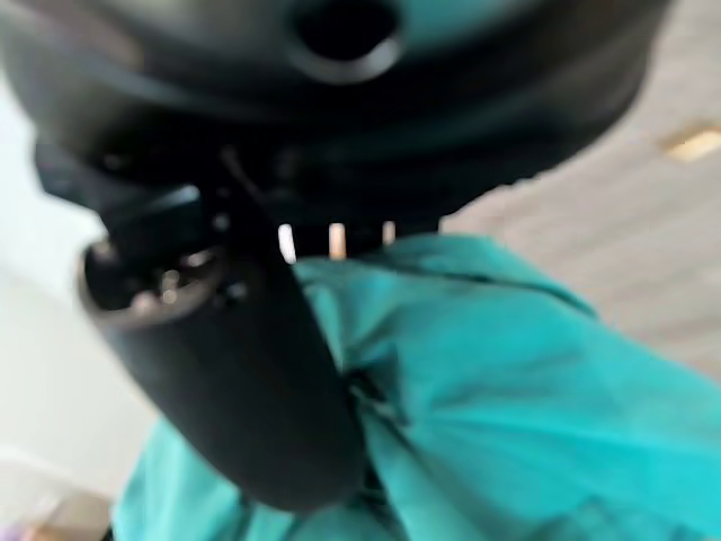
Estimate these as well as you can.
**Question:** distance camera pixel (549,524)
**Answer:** roughly 7.3cm

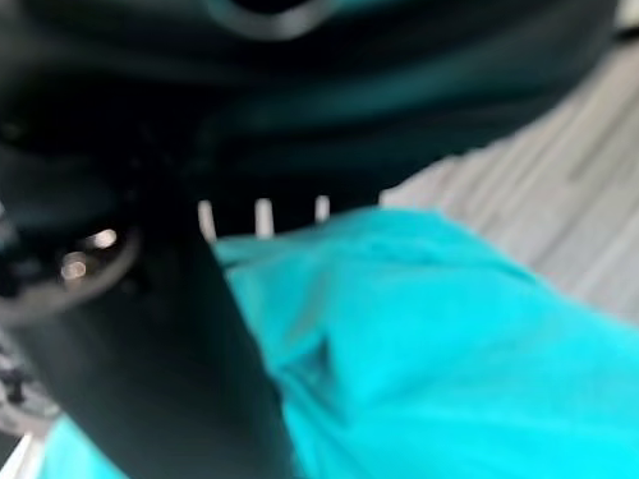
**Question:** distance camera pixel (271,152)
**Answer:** roughly 6.9cm

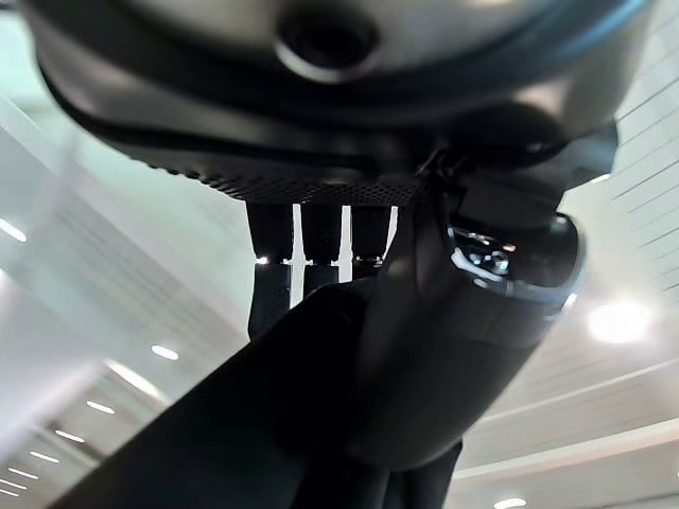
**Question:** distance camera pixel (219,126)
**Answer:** roughly 5.7cm

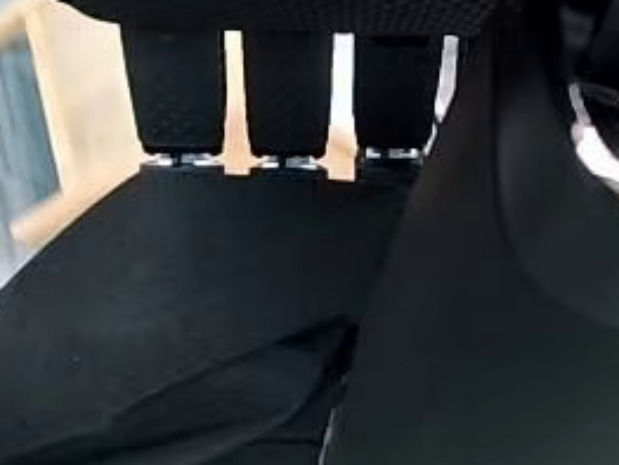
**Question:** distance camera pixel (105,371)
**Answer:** roughly 10.8cm

